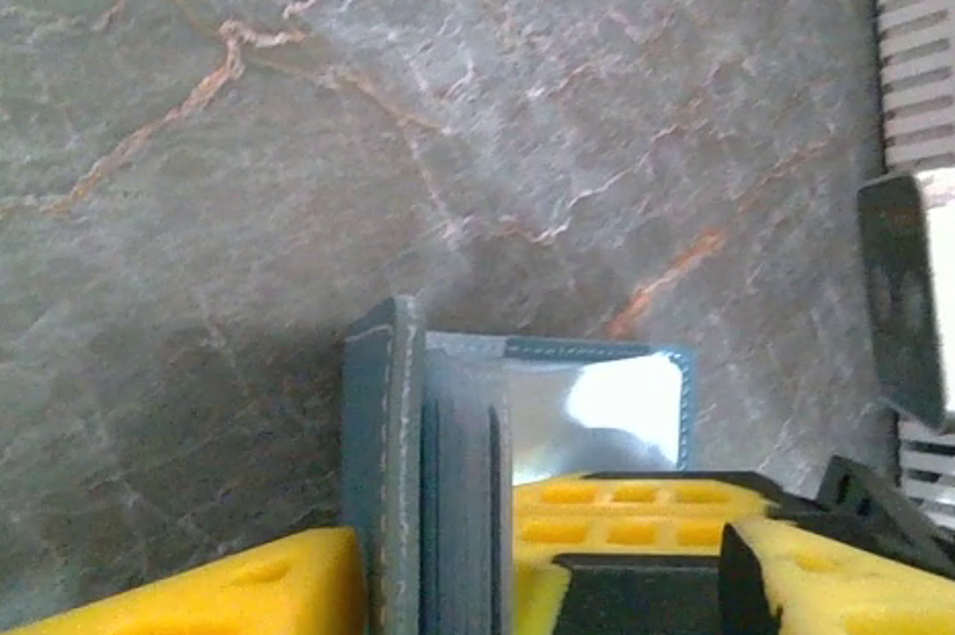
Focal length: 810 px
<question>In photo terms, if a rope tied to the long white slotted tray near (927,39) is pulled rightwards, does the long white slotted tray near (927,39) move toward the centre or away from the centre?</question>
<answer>away from the centre</answer>
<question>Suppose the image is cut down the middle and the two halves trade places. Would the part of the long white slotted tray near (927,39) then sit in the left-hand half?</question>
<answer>yes</answer>
